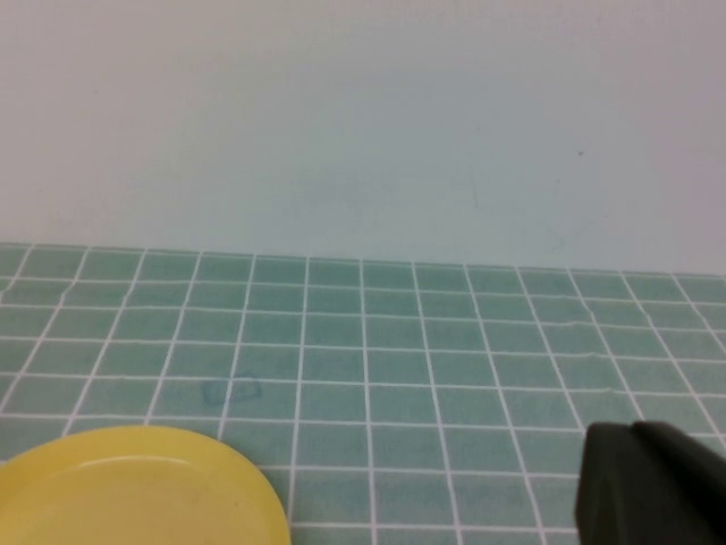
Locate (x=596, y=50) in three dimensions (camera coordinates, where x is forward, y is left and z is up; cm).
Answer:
(53.2, -18.6, 17.8)

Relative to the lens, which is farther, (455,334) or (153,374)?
(455,334)

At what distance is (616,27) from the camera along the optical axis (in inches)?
20.54

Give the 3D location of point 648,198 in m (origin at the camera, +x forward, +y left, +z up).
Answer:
(0.606, -0.258, 0.074)

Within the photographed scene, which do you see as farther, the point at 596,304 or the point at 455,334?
the point at 596,304

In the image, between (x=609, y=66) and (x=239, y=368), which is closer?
(x=239, y=368)

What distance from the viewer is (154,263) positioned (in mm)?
600

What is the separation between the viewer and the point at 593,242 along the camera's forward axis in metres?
0.630

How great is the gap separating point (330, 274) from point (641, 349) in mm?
263

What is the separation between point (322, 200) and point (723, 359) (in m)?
0.349

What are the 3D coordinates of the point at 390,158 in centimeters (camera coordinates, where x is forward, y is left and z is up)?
(57.7, -3.1, 10.4)

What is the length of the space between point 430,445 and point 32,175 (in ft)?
1.301

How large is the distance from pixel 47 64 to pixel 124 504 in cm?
33.8

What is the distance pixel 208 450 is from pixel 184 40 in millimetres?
304

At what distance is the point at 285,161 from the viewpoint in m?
0.577

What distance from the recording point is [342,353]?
0.519m

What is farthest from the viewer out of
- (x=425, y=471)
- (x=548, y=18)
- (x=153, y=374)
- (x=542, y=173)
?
(x=542, y=173)

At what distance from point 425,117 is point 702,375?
293 millimetres

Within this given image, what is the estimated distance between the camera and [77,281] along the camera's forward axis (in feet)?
1.878

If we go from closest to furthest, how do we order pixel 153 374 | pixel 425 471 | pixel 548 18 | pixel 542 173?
pixel 425 471 < pixel 153 374 < pixel 548 18 < pixel 542 173

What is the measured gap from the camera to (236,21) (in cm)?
51.1

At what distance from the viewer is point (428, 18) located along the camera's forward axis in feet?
1.685

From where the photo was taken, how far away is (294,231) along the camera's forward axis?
0.615 meters
